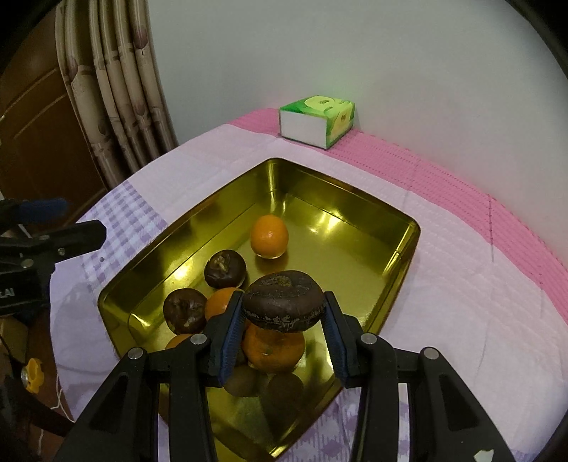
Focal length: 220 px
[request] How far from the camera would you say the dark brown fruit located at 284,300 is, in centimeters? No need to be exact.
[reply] 10
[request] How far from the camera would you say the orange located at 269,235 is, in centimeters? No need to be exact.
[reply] 19
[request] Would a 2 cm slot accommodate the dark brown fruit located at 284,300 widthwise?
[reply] no
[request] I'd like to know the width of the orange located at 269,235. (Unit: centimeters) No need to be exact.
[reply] 3
